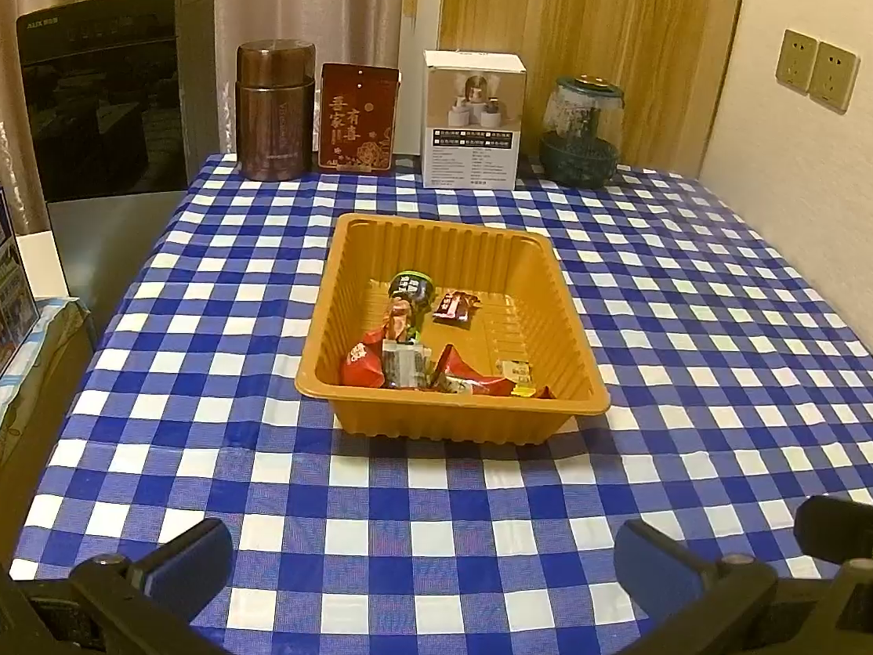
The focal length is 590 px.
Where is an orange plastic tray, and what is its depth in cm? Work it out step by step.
Pixel: (566, 310)
Edges: (311, 320), (589, 347)
Span in the image = √((589 - 311)² + (347 - 320)²) = 279 px
Real span ≈ 21.6 cm
Depth = focal length · real span / span in the image = 590 · 21.6 / 279 = 45.7 cm
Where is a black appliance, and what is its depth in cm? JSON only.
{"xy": [119, 91], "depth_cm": 82.0}
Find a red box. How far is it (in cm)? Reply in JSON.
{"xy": [360, 116], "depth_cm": 76.0}
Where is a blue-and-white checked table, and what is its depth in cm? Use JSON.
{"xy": [715, 357], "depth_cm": 54.8}
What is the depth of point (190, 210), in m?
0.700
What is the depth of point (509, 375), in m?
0.488
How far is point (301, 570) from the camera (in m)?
0.342
